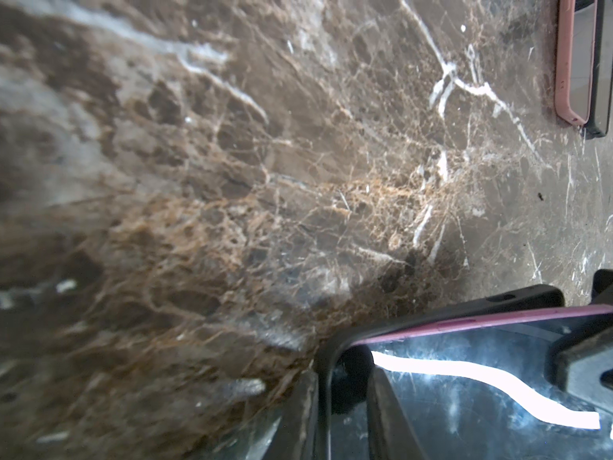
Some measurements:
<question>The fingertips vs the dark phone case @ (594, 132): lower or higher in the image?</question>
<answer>lower</answer>
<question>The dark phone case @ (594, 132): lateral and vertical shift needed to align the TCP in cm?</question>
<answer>30.9 cm to the right and 5.0 cm up</answer>
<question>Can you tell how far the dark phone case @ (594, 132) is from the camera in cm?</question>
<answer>about 31.7 cm</answer>
